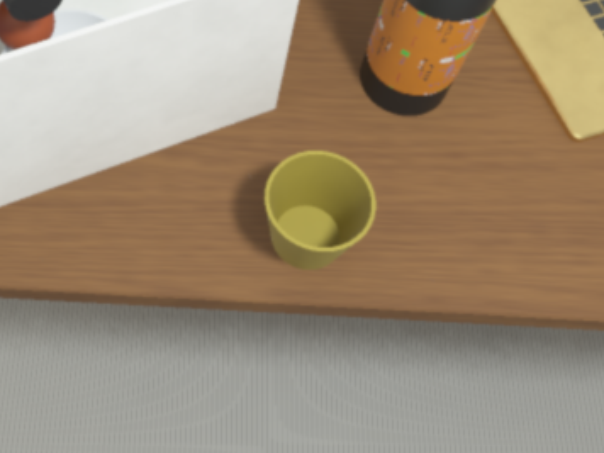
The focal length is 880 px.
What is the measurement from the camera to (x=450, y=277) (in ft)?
2.70

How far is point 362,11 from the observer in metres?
0.93

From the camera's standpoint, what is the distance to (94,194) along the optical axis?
804mm

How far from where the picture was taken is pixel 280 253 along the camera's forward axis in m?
0.79

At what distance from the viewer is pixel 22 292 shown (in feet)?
2.52

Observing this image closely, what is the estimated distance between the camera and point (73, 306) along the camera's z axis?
1.60 meters

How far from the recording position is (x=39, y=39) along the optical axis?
763 mm

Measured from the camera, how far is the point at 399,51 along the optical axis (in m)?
0.80

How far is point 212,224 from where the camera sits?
31.86 inches
